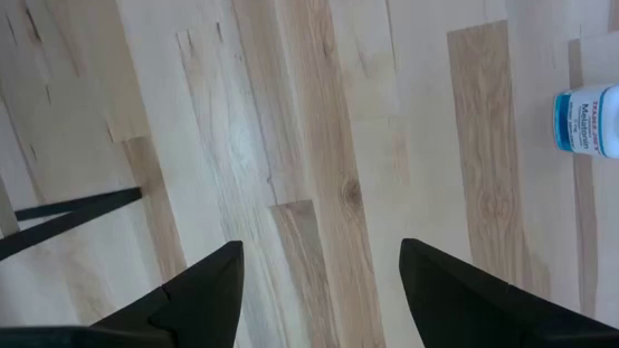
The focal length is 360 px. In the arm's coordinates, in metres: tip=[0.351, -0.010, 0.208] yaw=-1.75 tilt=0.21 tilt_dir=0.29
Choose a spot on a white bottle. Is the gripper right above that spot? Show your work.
White bottle: at (599, 111)
Where the gripper would land: (324, 175)
Offset right in the picture: about 0.187 m
Offset up in the picture: about 0.051 m
Picture right, in the arm's axes = (cos(yaw), sin(yaw)) = (cos(-1.75), sin(-1.75)) = (-0.178, -0.984)
Picture up, in the arm's axes = (-sin(yaw), cos(yaw)) = (0.984, -0.178)
Move = offset right * picture right + offset up * picture up = 0.187 * (-0.178, -0.984) + 0.051 * (0.984, -0.178) = (0.017, -0.193) m
Target = tip + move = (0.351, -0.010) + (0.017, -0.193) = (0.368, -0.203) m
Distance to move = sqrt(0.017^2 + (-0.193)^2) = 0.194 m
Lined up (within 0.02 m)? 0.194 >= 0.02, so no
